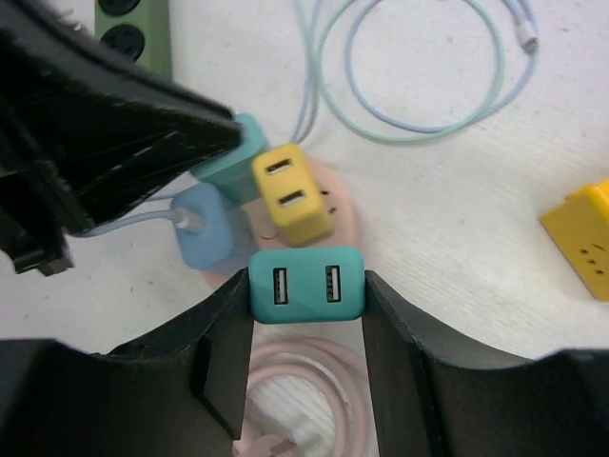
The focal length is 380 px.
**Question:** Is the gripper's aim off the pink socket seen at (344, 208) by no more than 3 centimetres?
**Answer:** no

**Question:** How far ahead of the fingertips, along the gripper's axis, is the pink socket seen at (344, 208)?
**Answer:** 8.8 centimetres

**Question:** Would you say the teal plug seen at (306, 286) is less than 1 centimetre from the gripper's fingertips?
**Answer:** no

